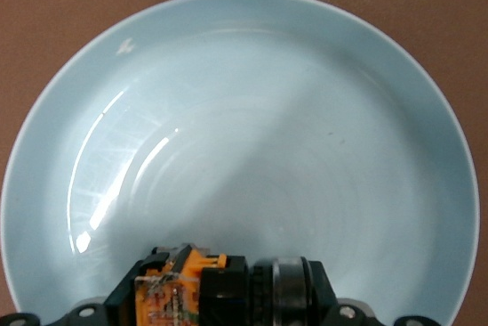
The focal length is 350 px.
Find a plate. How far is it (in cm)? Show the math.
Position in the image: (256, 125)
Opposite edges: (10, 155), (470, 160)
Span in pixels = sqrt((470 - 10)^2 + (160 - 155)^2) = 460 px
True span: about 18.1 cm
Distance = focal length * true span / span in pixels = 350 * 18.1 / 460 = 13.8 cm
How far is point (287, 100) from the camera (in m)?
0.142
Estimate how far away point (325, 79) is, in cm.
14.0
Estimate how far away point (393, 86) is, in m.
0.136
